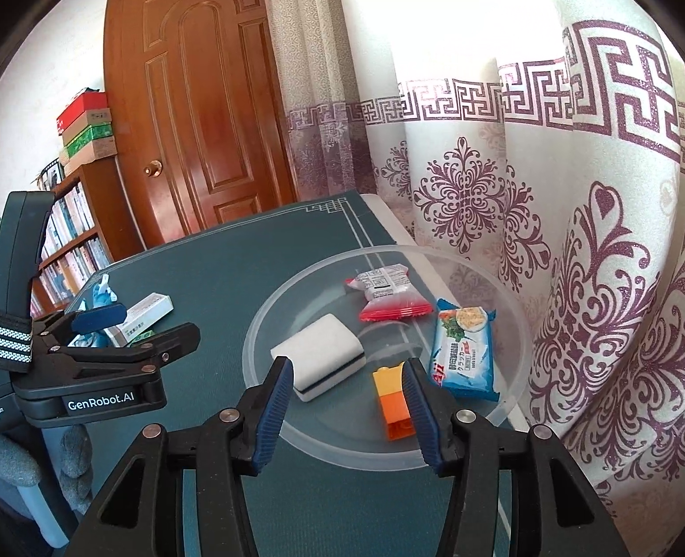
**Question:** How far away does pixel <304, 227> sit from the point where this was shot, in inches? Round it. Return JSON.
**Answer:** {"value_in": 18}

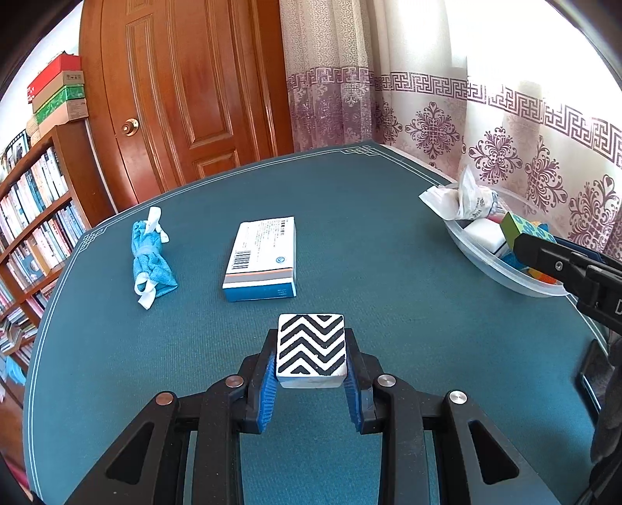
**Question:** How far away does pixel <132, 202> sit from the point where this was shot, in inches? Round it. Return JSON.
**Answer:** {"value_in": 31}

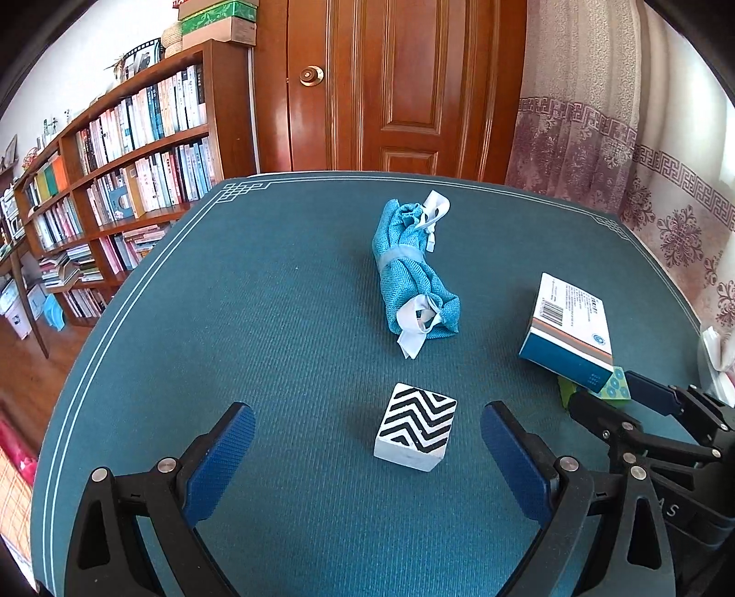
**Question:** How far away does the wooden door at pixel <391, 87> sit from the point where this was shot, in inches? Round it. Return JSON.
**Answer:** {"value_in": 25}

